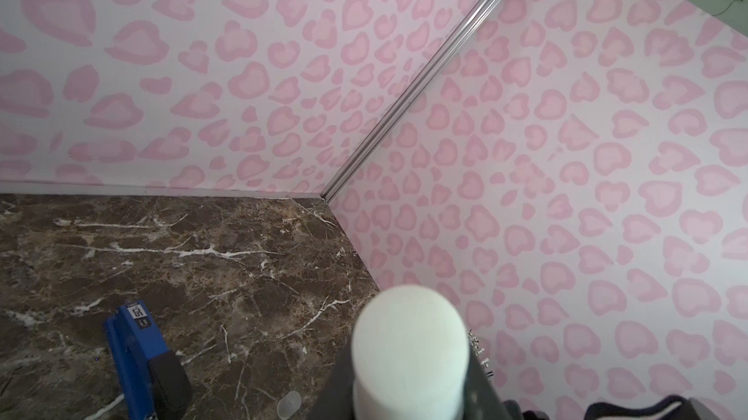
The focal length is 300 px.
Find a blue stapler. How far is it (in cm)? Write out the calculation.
Pixel: (137, 363)
Edges: (119, 379), (180, 362)
Apparent size = √((180 - 119)² + (379 - 362)²) = 63 px
Real size ≈ 7.1 cm
Distance = focal length × real size / apparent size = 300 × 7.1 / 63 = 33.8 cm
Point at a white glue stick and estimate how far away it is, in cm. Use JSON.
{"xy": [408, 349], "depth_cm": 6.0}
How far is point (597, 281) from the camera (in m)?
0.650
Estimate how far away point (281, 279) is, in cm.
60.1
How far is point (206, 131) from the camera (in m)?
0.553
